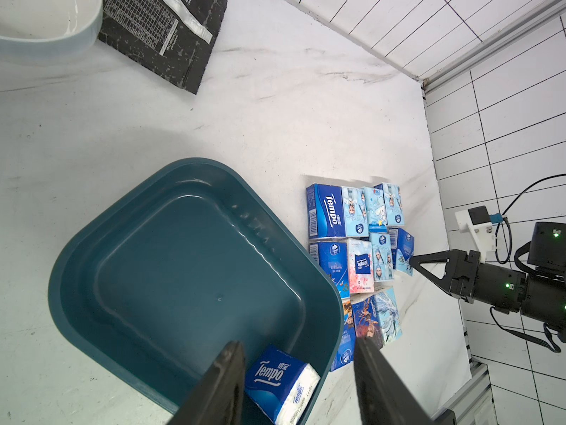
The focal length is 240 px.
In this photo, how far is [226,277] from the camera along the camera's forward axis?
0.890ft

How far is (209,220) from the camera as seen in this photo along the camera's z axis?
0.272 metres

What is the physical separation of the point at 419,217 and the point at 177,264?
508 mm

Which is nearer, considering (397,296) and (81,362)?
(81,362)

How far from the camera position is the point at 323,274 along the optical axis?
264mm

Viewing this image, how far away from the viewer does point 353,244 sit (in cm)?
35.6

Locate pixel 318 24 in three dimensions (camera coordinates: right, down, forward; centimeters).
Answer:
(6.6, -32.5, 44.0)

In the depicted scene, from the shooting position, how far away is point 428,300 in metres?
0.497

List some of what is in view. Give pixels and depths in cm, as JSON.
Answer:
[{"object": "storage box", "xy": [177, 258], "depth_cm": 24.9}]

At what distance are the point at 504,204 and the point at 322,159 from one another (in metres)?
0.478

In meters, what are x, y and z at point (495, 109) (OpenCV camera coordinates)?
(0.509, -0.231, 0.548)

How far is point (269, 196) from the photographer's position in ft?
1.059

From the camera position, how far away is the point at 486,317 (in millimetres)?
559

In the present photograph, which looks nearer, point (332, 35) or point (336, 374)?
point (336, 374)

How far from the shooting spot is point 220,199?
0.888 feet

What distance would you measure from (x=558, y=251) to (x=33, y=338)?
1.757ft

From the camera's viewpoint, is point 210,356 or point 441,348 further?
point 441,348

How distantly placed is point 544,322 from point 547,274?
5.9cm
